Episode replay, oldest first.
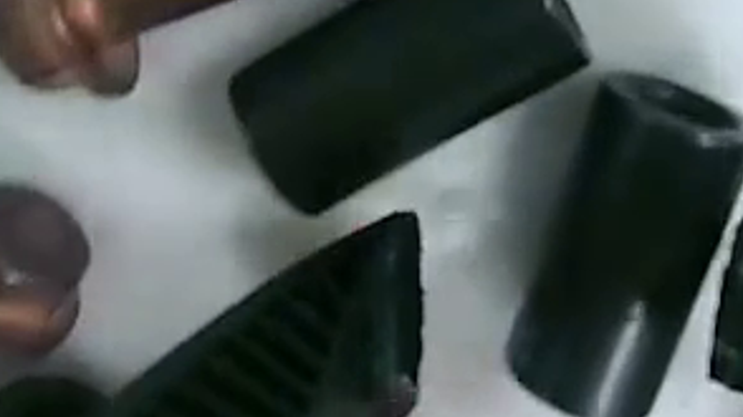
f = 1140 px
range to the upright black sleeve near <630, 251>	5 inches.
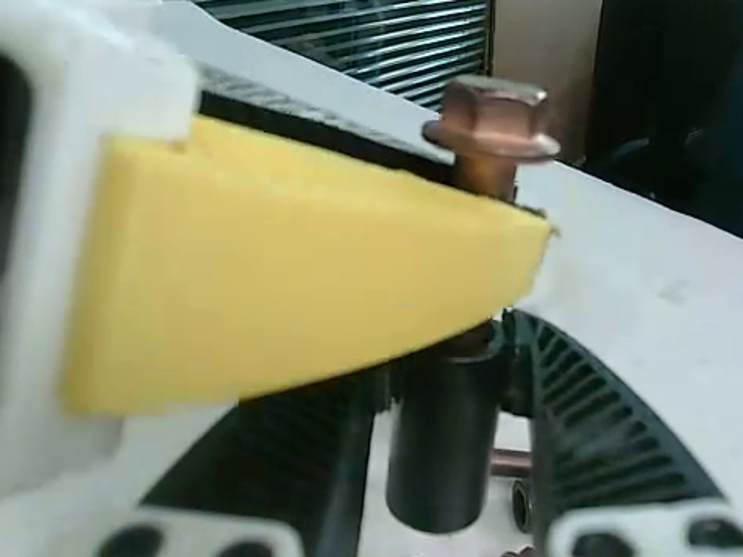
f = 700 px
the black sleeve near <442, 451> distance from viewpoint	5 inches.
